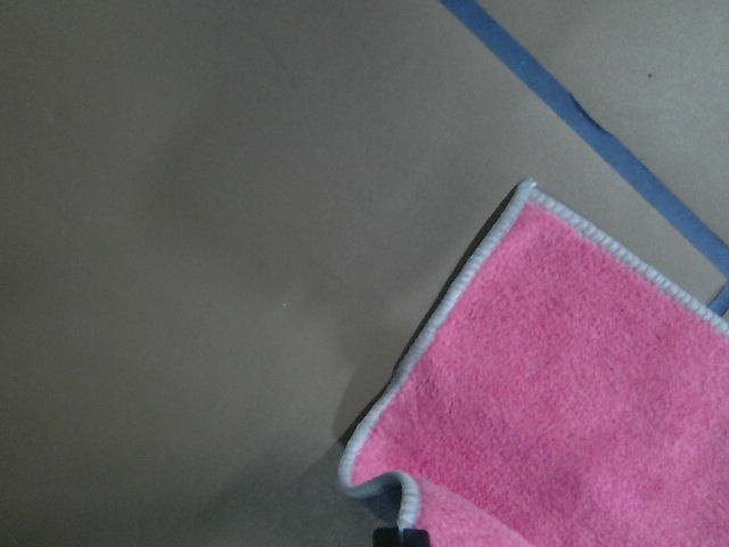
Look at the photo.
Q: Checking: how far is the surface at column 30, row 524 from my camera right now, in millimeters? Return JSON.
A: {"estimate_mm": 221}
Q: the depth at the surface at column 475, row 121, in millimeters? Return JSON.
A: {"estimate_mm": 219}
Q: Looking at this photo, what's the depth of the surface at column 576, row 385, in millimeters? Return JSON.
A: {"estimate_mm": 232}
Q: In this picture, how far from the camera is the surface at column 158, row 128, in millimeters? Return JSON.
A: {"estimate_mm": 209}
